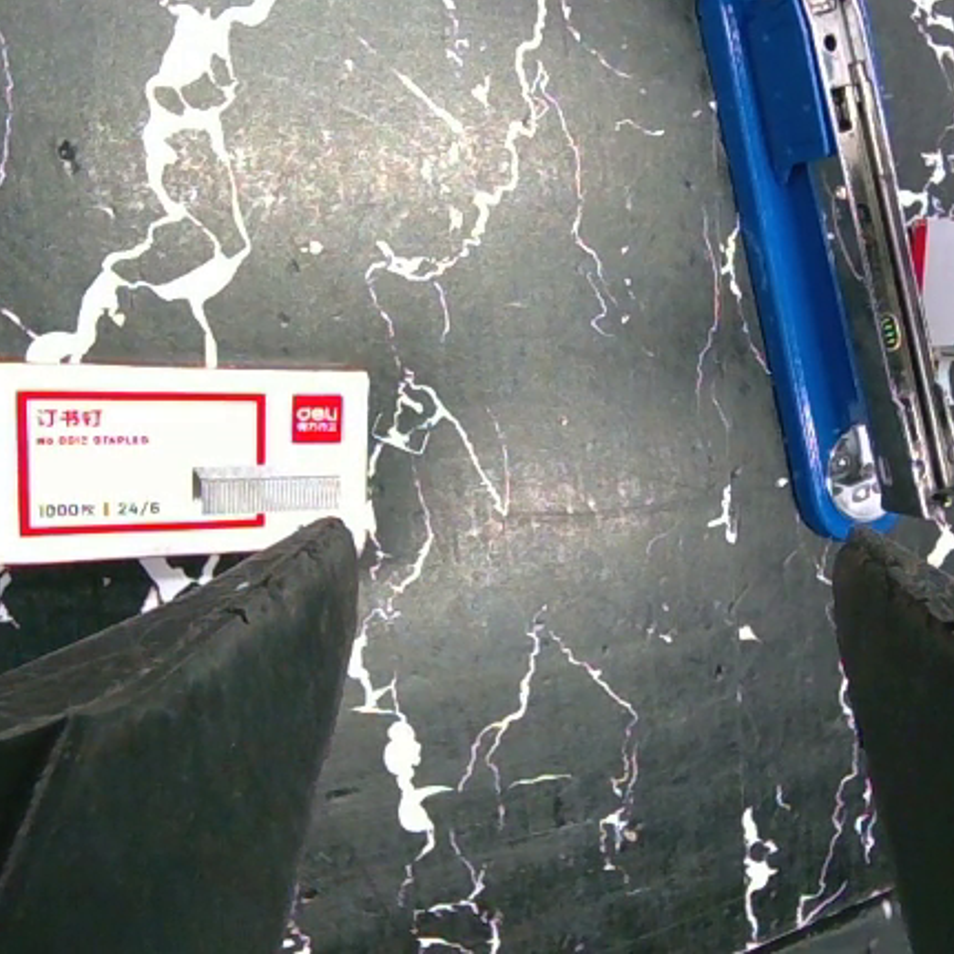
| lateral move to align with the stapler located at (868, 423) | right 69 millimeters |
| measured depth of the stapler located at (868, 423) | 245 millimeters |
